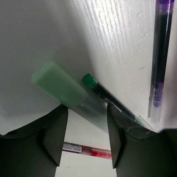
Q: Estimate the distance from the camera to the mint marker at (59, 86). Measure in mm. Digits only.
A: 123
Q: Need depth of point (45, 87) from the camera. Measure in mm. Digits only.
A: 123
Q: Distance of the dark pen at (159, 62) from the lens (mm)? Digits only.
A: 132
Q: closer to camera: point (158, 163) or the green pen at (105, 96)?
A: point (158, 163)
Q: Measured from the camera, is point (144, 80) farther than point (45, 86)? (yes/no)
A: Yes.
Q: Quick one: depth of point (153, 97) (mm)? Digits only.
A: 160
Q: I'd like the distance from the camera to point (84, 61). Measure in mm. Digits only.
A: 124
